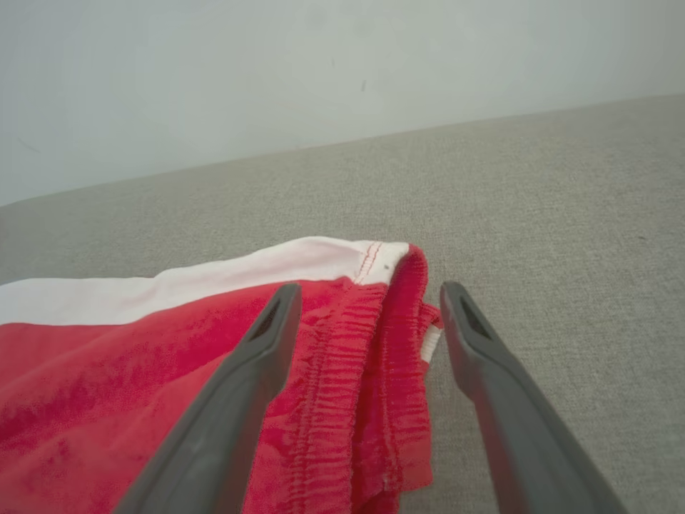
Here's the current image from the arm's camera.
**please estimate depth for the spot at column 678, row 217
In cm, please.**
Somewhere near 16.9 cm.

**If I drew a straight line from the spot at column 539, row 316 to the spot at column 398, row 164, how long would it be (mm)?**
Estimated: 164 mm.

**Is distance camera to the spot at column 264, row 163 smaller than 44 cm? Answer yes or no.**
Yes

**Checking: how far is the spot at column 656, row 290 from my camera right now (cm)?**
I'd say 14.6 cm.

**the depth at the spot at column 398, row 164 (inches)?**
10.7 in or so.

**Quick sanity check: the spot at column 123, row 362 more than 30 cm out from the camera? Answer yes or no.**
No

